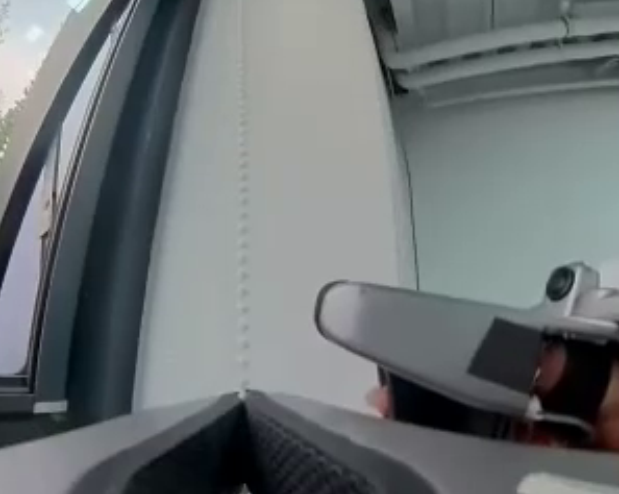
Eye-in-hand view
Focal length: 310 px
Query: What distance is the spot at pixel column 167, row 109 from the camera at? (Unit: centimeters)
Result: 32.0
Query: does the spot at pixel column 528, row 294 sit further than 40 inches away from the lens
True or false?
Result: true
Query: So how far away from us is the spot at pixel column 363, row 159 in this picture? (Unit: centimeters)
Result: 23.0
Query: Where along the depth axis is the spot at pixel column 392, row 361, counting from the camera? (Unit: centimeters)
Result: 9.9
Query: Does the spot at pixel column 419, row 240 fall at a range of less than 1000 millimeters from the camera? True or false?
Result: false
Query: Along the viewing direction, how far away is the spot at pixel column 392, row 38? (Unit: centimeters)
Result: 151.0
